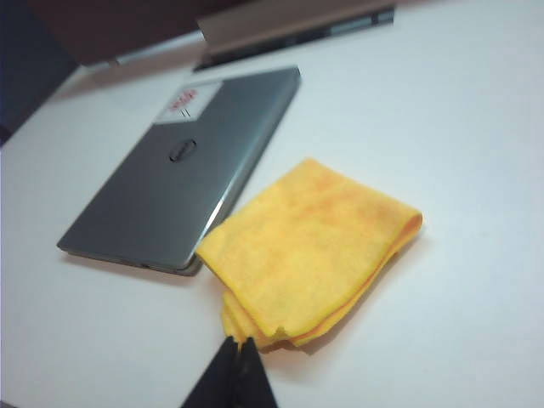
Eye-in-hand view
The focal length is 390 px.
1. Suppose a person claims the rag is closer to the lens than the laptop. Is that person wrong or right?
right
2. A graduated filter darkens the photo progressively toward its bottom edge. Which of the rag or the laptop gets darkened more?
the rag
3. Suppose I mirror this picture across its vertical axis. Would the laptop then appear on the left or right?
right
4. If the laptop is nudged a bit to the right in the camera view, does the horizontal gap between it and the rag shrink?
yes
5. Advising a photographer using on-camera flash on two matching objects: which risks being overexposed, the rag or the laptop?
the rag
